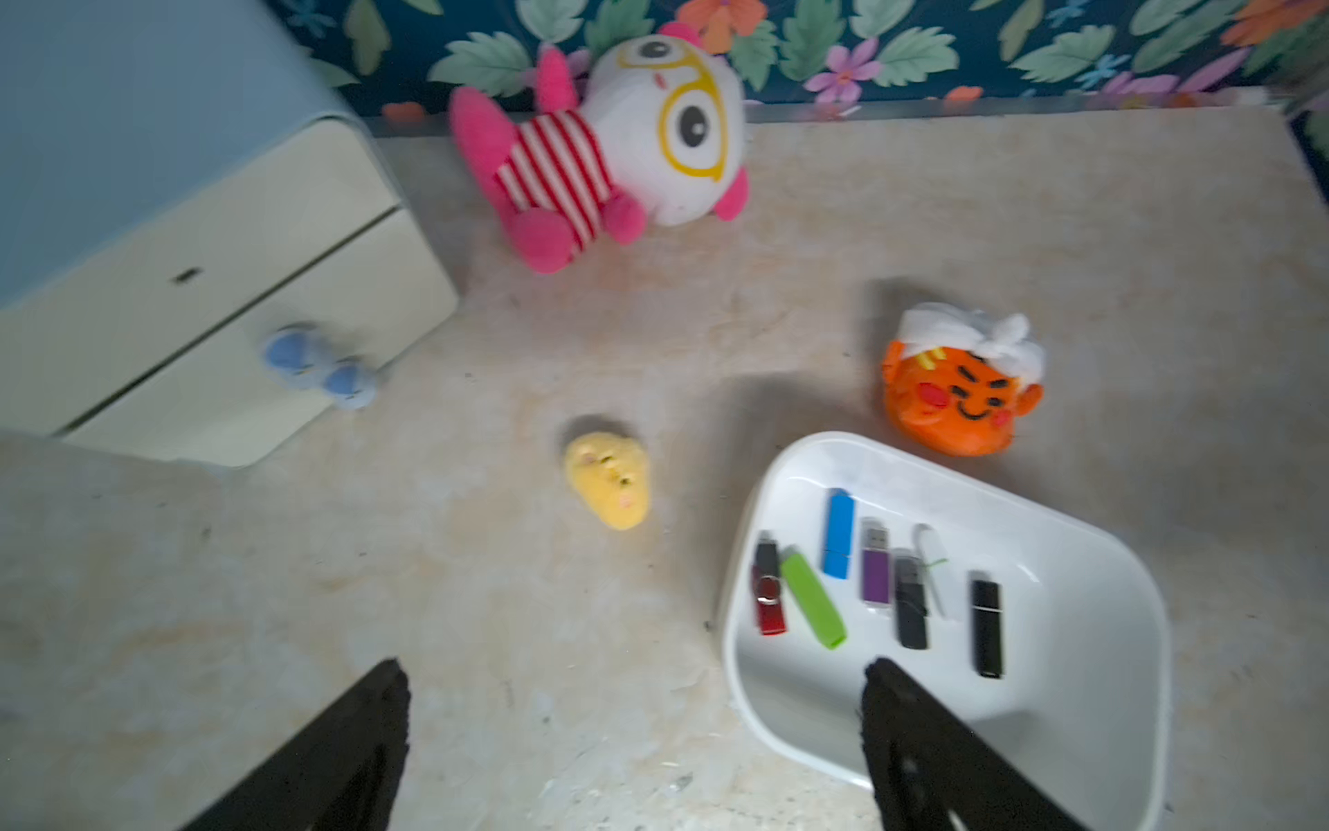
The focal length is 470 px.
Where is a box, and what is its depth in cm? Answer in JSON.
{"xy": [1064, 648], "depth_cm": 28.9}
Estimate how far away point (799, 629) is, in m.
0.31
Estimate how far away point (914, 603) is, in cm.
31.1
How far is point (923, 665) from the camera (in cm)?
30.8
